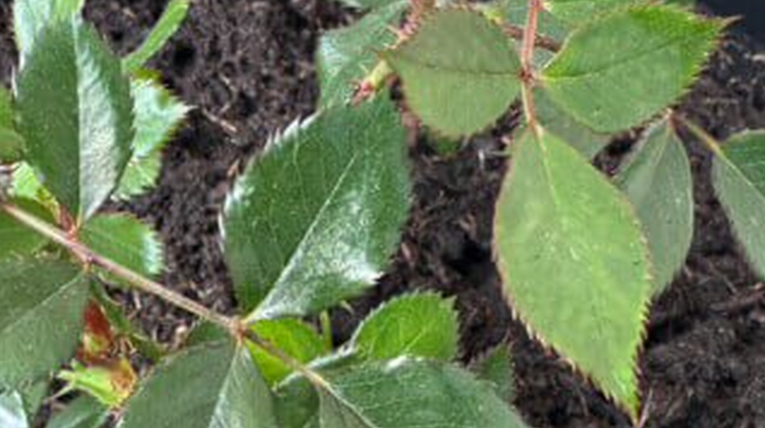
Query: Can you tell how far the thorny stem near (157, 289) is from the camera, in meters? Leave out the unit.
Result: 0.289
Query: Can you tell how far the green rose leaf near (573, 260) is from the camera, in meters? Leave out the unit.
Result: 0.273
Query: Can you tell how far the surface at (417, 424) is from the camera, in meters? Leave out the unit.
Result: 0.272
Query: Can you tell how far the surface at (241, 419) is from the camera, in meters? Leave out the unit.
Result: 0.272
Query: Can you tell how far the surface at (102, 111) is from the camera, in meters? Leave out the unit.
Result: 0.297
